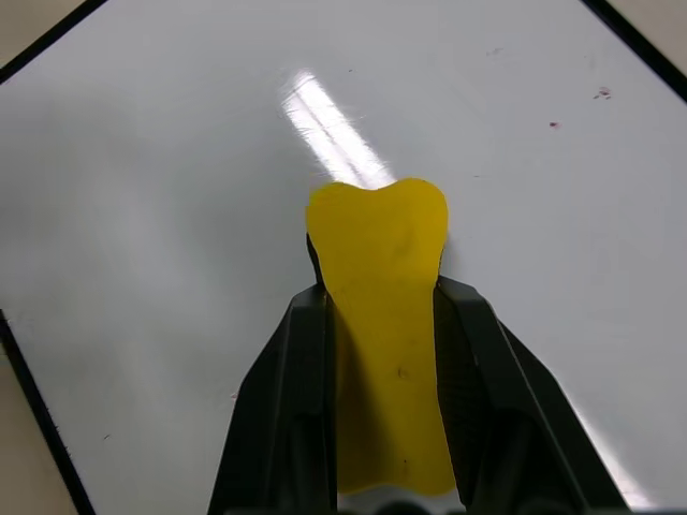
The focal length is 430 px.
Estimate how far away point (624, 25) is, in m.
0.108
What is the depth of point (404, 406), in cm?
9.0
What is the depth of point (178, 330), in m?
0.113
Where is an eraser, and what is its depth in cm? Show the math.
Position in the image: (380, 279)
Edges: (376, 189), (384, 484)
Size in pixels = √((384 - 376)² + (484 - 189)²) = 295 px
Actual size ≈ 6.4 cm
Depth = focal length × actual size / size in pixels = 430 × 6.4 / 295 = 9.3 cm
